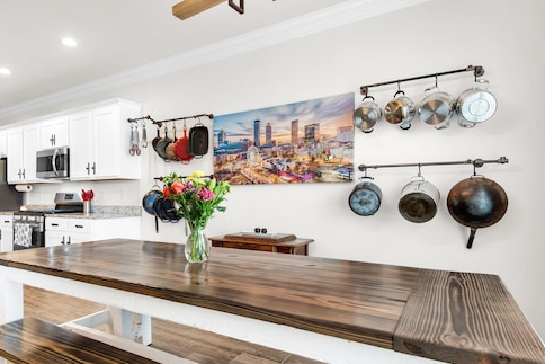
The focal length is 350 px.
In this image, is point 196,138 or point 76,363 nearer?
point 76,363

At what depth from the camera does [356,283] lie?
1.25 m

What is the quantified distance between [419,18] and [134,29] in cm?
255

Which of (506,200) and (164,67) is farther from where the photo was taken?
(164,67)

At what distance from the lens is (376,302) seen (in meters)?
1.02

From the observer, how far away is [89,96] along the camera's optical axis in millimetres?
4911

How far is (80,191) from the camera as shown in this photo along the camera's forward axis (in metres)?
5.01

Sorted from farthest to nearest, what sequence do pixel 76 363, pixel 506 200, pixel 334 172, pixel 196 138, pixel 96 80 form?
pixel 96 80
pixel 196 138
pixel 334 172
pixel 506 200
pixel 76 363

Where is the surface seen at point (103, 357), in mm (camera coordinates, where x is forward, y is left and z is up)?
(1392, 718, -743)

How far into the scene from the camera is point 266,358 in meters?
2.26

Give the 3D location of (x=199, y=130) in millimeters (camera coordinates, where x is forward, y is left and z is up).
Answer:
(3840, 815, 570)

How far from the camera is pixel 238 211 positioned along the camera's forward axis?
3.64m

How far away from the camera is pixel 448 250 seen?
271cm

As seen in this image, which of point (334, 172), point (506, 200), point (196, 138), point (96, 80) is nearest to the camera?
point (506, 200)

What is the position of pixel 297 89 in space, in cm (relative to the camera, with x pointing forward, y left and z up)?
(337, -23, 87)

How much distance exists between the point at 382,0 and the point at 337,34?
0.43m

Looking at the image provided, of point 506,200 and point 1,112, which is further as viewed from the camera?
point 1,112

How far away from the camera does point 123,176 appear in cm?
420

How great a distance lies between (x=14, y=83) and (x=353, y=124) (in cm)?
469

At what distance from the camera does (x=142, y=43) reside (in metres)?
3.66

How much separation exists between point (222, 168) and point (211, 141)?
0.35 m

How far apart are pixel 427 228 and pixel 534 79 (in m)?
1.22

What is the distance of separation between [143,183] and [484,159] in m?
3.62
